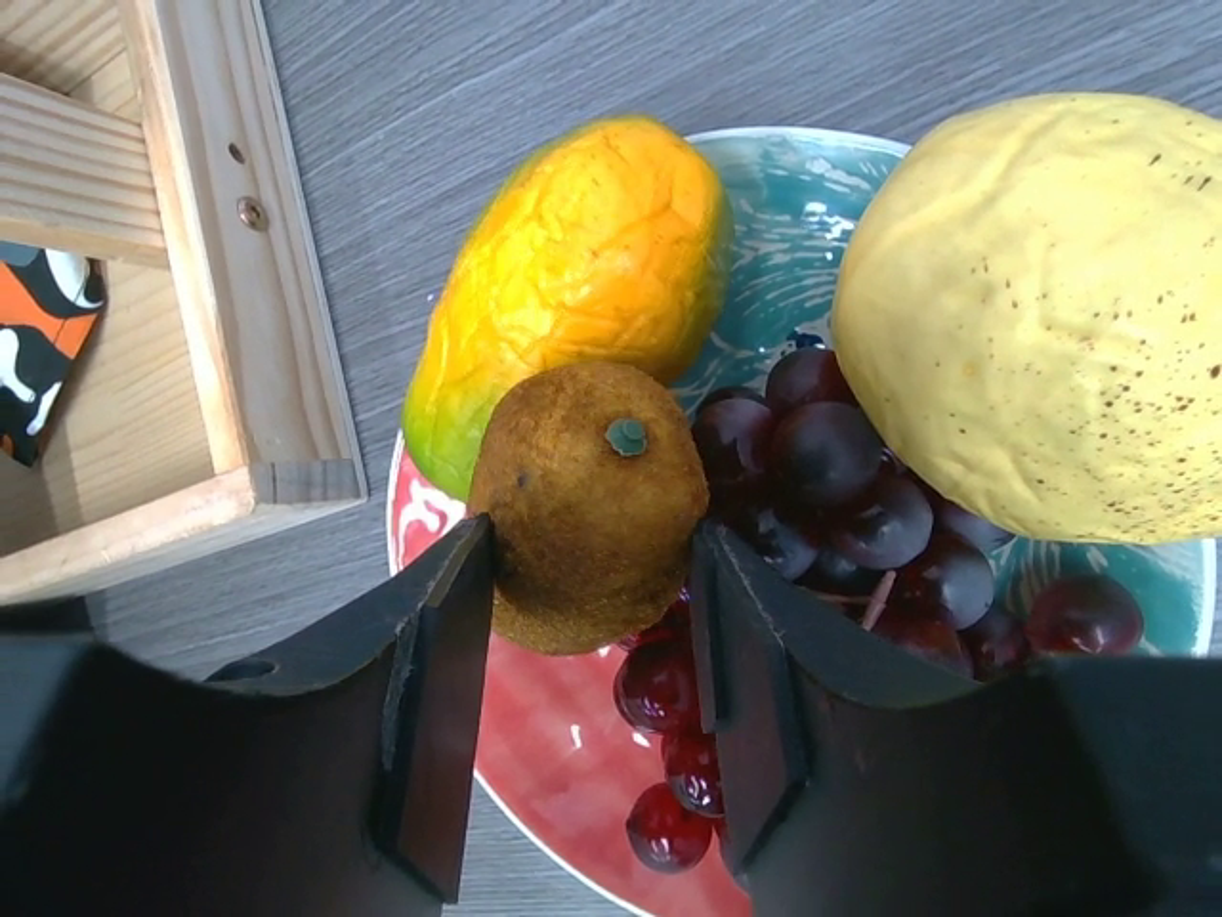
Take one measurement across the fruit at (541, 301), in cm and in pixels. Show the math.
Actual span ≈ 8.8 cm
Edges: (415, 374), (723, 198)
Span in the image = √((723 - 415)² + (374 - 198)²) = 355 px
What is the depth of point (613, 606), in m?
0.139
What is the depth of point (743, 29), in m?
0.216
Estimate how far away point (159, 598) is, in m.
0.329
